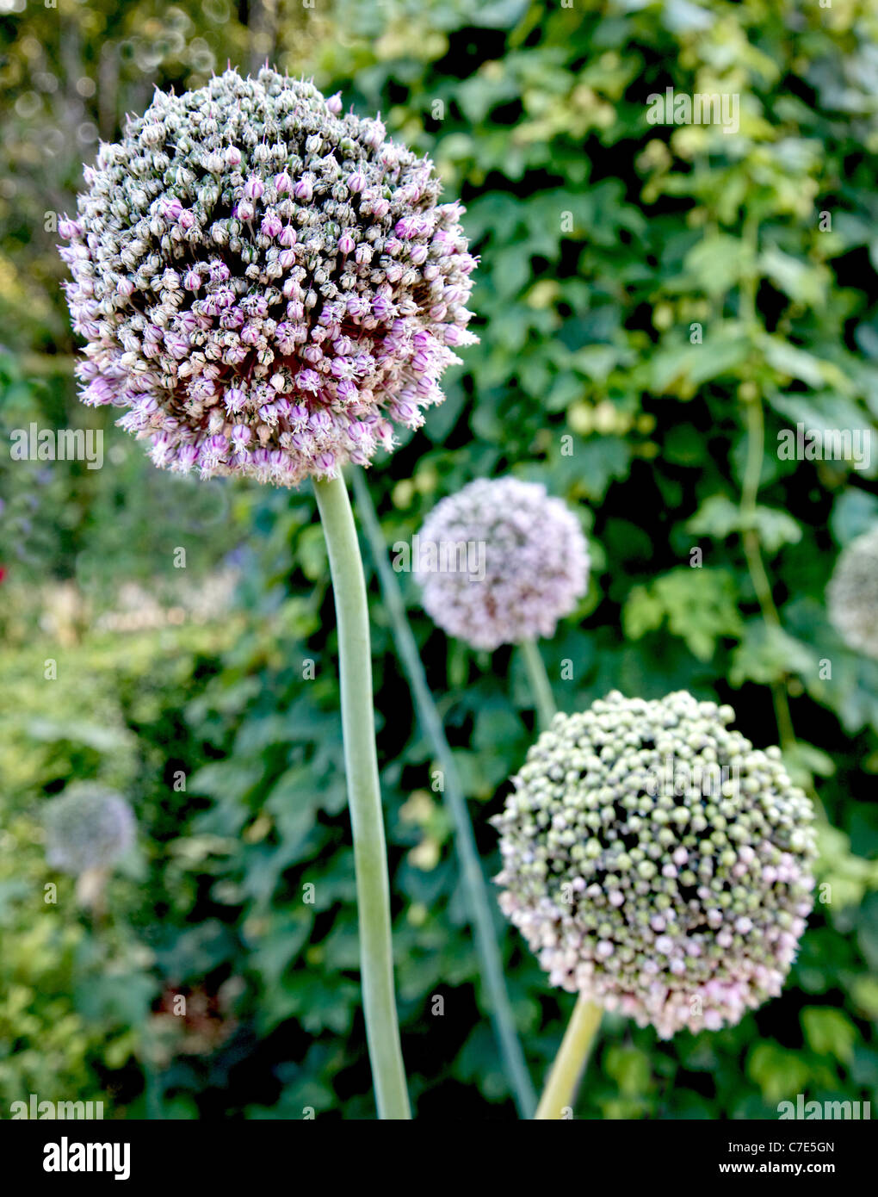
depth check: the green stem near [362, 796] beyond the green leaf near [736, 521]? Return JSON. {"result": false}
Say which is more distant from the camera: the surface at [794, 98] or the green allium seed head near [658, 861]. Return JSON. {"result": "surface at [794, 98]"}
How far is the green leaf near [736, 521] from the green stem near [362, 796]? Answer in mm. Return JSON. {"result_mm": 385}
Which of these two is further from the camera: the surface at [473, 515], the surface at [224, 424]? Return JSON. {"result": "surface at [473, 515]"}
Say how far the surface at [794, 98] is from the green allium seed head near [658, 861]. Answer in mm. Return JSON. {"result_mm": 558}
What's the distance between the surface at [774, 170] and the surface at [224, 424]? Answer in mm. Return JSON. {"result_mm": 468}
Is the surface at [774, 170] less than 500 mm out from the lens? Return JSON. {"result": false}
